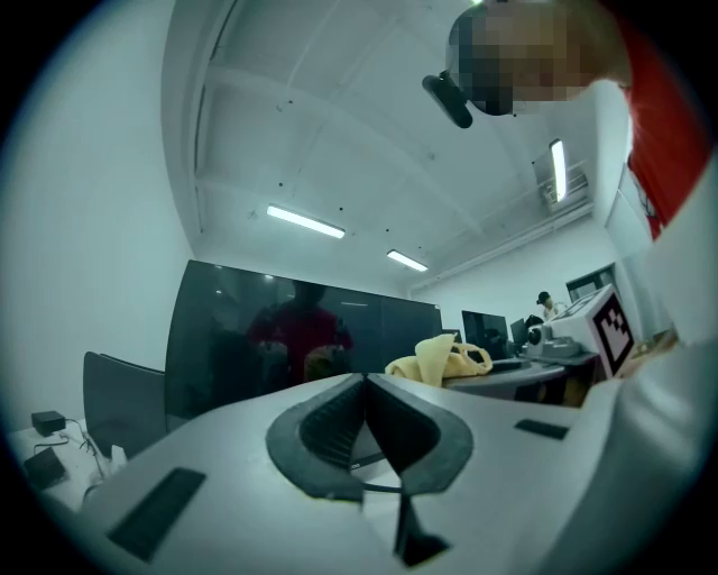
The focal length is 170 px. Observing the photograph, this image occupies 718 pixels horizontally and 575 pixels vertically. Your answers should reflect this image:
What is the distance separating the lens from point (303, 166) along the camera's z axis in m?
2.093

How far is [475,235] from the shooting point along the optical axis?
11.231 ft

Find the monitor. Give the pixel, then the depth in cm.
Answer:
(293,337), 28.9 cm

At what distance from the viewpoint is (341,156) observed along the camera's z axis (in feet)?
6.608

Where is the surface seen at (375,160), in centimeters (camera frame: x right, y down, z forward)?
(21.7, -181.0, 207.0)

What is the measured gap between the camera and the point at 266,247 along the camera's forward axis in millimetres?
3294

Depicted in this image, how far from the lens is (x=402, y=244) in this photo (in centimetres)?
378.8

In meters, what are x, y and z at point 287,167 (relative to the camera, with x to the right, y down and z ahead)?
(-1.062, -1.758, 2.077)

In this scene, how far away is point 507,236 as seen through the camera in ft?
9.729

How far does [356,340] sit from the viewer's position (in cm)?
35.1

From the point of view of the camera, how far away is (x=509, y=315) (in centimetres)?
281.6

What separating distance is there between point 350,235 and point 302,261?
1234 mm

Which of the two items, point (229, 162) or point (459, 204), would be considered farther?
point (459, 204)

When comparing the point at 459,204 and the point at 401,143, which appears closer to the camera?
the point at 401,143

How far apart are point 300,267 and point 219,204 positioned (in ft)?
6.675

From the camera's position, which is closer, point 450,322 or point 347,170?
point 347,170

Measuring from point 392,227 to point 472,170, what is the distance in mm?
1801

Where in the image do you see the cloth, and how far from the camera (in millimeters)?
[443, 361], 126 millimeters

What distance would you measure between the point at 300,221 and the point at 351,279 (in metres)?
2.201
